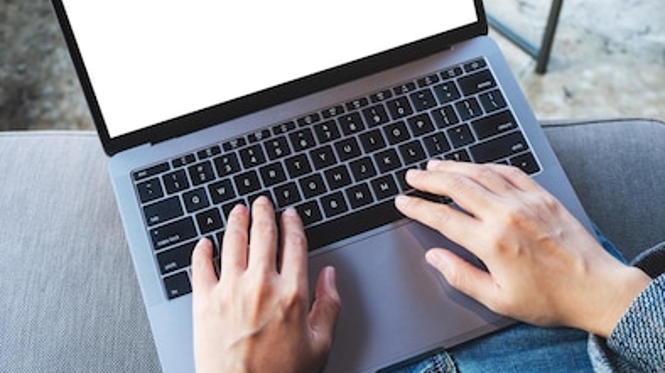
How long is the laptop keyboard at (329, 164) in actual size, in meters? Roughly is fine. I'd guess 0.27 m.
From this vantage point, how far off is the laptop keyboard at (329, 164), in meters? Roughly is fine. Its depth is about 0.86 m.
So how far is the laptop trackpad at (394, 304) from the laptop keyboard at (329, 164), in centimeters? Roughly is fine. Roughly 11 cm in a straight line.
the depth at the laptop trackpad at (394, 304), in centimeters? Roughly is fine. 81 cm.
